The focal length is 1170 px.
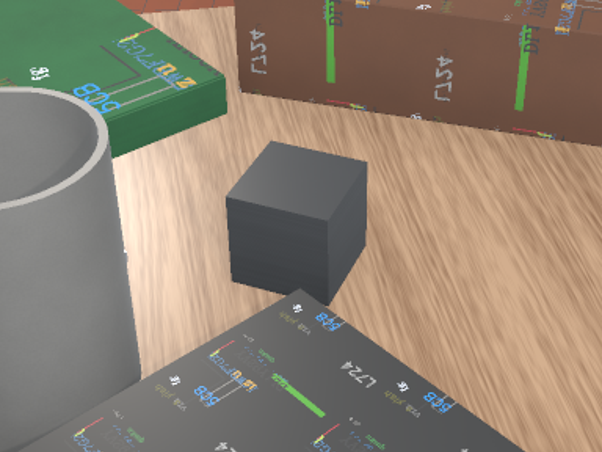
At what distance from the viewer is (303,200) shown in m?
0.441

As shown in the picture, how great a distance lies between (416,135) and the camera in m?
0.551

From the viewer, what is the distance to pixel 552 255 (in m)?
0.478

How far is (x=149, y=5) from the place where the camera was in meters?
0.664

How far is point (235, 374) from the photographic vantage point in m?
0.408

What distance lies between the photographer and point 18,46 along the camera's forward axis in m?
0.583

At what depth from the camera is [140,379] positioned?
425 mm

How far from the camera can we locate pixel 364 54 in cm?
55.0

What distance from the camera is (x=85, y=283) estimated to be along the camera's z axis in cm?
37.0
